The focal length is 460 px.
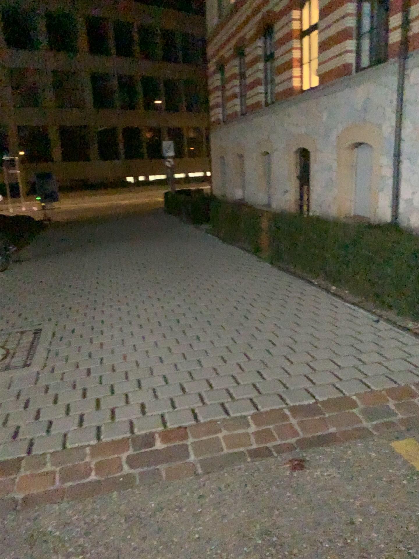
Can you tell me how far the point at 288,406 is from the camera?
2.97 meters

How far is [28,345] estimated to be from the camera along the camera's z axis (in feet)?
14.5

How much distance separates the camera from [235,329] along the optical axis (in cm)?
443

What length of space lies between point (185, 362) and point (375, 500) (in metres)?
1.91

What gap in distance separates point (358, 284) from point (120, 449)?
321 cm

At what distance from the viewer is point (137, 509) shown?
219cm

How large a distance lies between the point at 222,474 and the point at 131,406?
921 millimetres

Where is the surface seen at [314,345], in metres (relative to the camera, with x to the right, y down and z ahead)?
(0.89, 0.60, 3.89)

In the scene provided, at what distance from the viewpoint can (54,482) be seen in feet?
7.99

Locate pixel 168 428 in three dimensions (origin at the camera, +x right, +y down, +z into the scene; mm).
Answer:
(-247, 943, 2816)

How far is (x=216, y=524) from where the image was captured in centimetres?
205

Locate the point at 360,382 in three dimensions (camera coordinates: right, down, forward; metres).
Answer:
(1.04, 0.75, 3.18)

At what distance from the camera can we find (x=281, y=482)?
230 cm

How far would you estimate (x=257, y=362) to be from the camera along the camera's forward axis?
3637 mm

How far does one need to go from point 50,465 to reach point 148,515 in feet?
2.42

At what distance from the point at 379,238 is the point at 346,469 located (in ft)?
9.03

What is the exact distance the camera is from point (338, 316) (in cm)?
457

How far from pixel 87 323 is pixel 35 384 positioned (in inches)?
57.8
